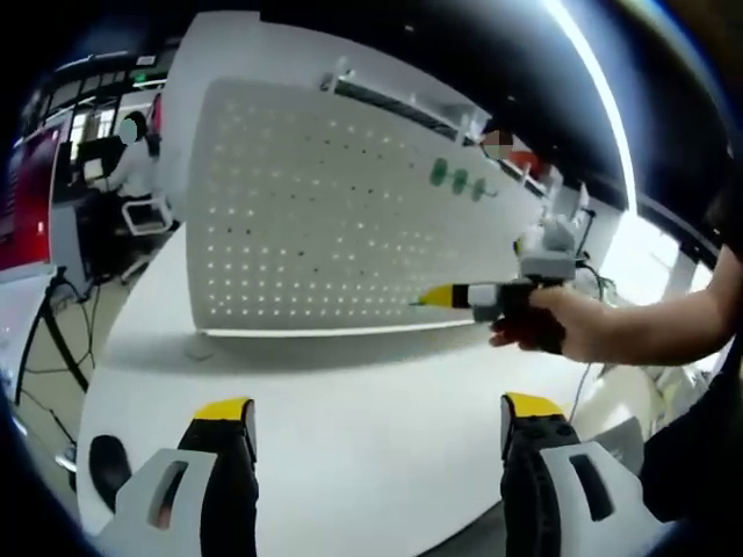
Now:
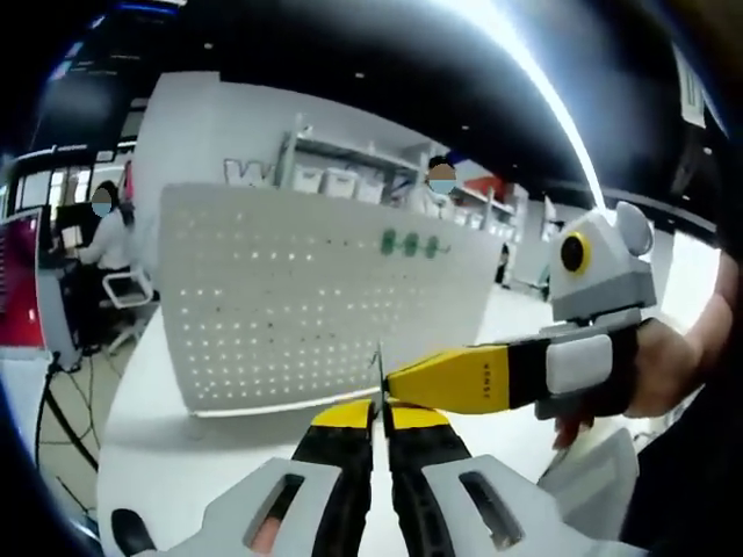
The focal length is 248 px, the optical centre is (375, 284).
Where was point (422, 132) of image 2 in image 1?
[465, 95]
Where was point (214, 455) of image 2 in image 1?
[217, 378]
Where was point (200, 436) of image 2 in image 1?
[205, 356]
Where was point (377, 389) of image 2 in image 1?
[400, 328]
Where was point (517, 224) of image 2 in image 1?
[547, 204]
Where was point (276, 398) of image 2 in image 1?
[295, 321]
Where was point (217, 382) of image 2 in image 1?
[234, 296]
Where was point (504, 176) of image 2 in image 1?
[541, 155]
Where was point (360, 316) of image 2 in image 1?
[399, 242]
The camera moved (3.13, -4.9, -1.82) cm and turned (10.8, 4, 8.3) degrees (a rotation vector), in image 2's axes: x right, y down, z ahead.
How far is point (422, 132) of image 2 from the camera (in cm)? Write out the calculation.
In image 1: (465, 95)
Lens distortion: too large to triangulate
Depth ≈ 314.3 cm
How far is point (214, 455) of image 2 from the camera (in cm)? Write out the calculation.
In image 1: (217, 378)
Lens distortion: too large to triangulate
Depth ≈ 24.5 cm
